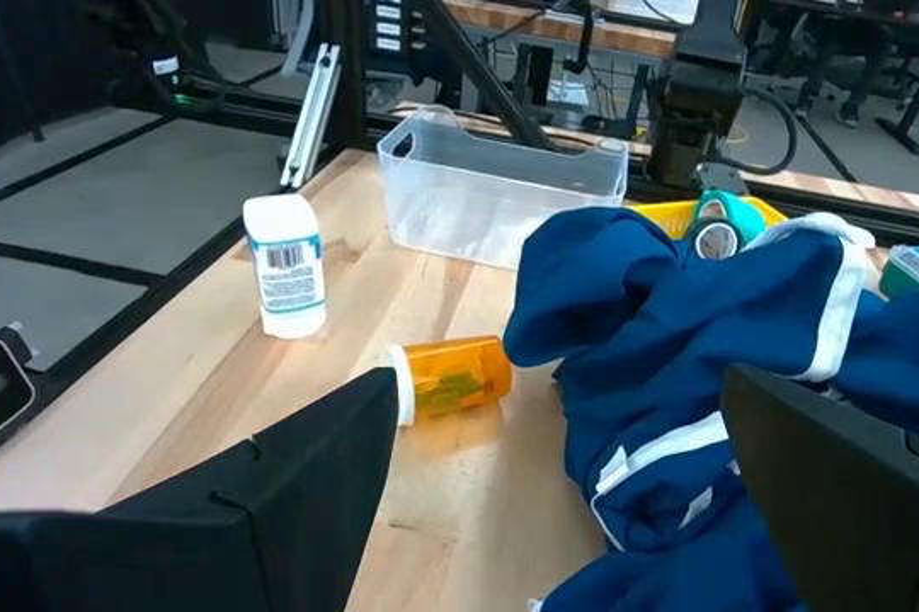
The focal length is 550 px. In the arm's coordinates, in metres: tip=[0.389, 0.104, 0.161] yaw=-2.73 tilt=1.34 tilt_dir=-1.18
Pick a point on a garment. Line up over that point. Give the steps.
Garment: pixel (695, 366)
Going straight down, the gripper lands: below the image
Error right in the image: about 0.059 m
Error up in the image: about 0.081 m
Image right, in the arm's axes = (cos(yaw), sin(yaw)) = (cos(-2.73), sin(-2.73)) = (-0.916, -0.400)
Image up, in the arm's axes = (-sin(yaw), cos(yaw)) = (0.400, -0.916)
Move = error right * image right + error up * image up = 0.059 * (-0.916, -0.400) + 0.081 * (0.400, -0.916) = (-0.022, -0.098) m
Target = tip + move = (0.389, 0.104) + (-0.022, -0.098) = (0.367, 0.006) m
Distance to move = sqrt((-0.022)^2 + (-0.098)^2) = 0.100 m
Lined up before the move (within 0.02 m)? 0.100 >= 0.02, so no
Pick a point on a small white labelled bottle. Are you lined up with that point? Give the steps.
Small white labelled bottle: pixel (288, 264)
Going straight down, the gripper lands: below the image
Error right in the image: about -0.141 m
Error up in the image: about 0.199 m
Image right, in the arm's axes = (cos(yaw), sin(yaw)) = (cos(-2.73), sin(-2.73)) = (-0.916, -0.400)
Image up, in the arm's axes = (-sin(yaw), cos(yaw)) = (0.400, -0.916)
Move = error right * image right + error up * image up = -0.141 * (-0.916, -0.400) + 0.199 * (0.400, -0.916) = (0.209, -0.126) m
Target = tip + move = (0.389, 0.104) + (0.209, -0.126) = (0.598, -0.022) m
Distance to move = sqrt(0.209^2 + (-0.126)^2) = 0.244 m
Lined up (within 0.02 m)? 0.244 >= 0.02, so no
